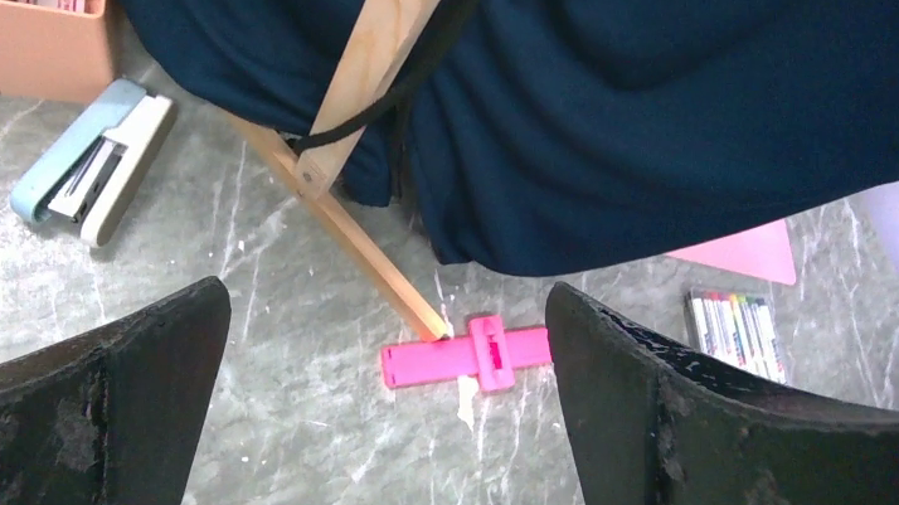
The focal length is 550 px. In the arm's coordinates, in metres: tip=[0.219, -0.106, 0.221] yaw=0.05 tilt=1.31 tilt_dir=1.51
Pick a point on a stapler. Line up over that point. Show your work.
Stapler: pixel (77, 187)
Spot straight below the gripper: (261, 378)
Gap right in the image ≈ -0.119 m
Gap up in the image ≈ 0.096 m
Image right, in the arm's axes = (cos(yaw), sin(yaw)) = (cos(0.05), sin(0.05)) = (0.999, 0.050)
Image up, in the arm's axes = (-sin(yaw), cos(yaw)) = (-0.050, 0.999)
Move = gap right × image right + gap up × image up = -0.119 × (0.999, 0.050) + 0.096 × (-0.050, 0.999) = (-0.124, 0.090) m
Goal = tip + move = (0.219, -0.106) + (-0.124, 0.090) = (0.095, -0.016) m
Distance to move = √((-0.124)² + 0.090²) = 0.153 m
Lined up before the move (within 0.02 m)? 0.153 ≥ 0.02, so no
